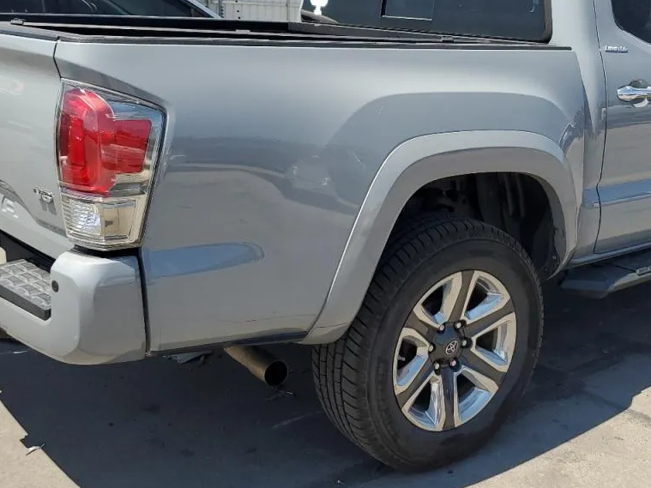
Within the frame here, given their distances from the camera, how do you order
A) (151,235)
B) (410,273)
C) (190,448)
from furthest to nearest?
(190,448) > (410,273) > (151,235)

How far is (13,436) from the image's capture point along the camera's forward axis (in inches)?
132

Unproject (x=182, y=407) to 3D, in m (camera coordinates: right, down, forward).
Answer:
(-0.56, 0.65, 3.57)

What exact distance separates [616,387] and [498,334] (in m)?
0.93

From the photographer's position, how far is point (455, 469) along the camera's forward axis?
3.14 m

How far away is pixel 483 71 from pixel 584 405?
1553 mm

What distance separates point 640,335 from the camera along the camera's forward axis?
4.41 m

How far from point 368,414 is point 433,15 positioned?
6.25 ft

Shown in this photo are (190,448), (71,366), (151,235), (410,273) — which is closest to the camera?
(151,235)

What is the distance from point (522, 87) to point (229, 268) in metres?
1.28

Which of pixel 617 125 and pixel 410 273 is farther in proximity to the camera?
pixel 617 125

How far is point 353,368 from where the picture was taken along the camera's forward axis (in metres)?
2.77

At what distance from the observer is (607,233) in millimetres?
3508

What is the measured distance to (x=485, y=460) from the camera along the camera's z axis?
126 inches

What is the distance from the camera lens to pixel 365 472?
312 cm

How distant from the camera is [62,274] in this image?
7.56 feet

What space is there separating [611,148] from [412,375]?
4.10 feet

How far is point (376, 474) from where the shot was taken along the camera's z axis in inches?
122

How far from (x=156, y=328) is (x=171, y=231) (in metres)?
0.27

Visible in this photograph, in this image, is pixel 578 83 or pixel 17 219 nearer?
pixel 17 219

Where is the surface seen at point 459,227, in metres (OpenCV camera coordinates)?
(0.45, -0.06, 2.93)

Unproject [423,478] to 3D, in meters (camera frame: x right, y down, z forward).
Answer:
(0.34, 0.82, 3.08)
